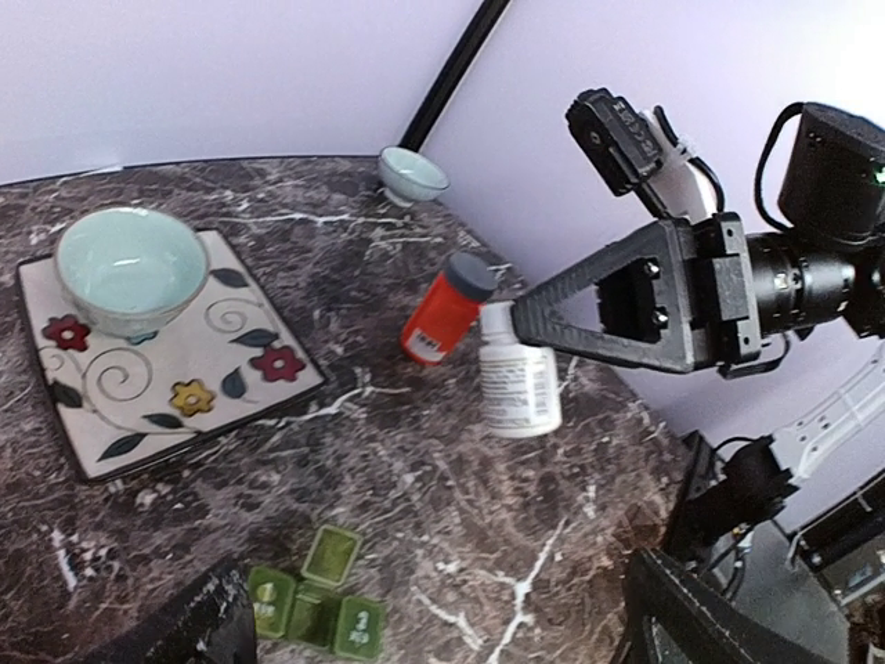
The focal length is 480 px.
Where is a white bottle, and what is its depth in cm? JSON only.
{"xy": [520, 386], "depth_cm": 20.2}
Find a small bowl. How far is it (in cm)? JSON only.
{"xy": [130, 263], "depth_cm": 32.1}
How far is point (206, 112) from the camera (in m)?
0.514
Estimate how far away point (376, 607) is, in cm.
26.0
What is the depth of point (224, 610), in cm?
7.7
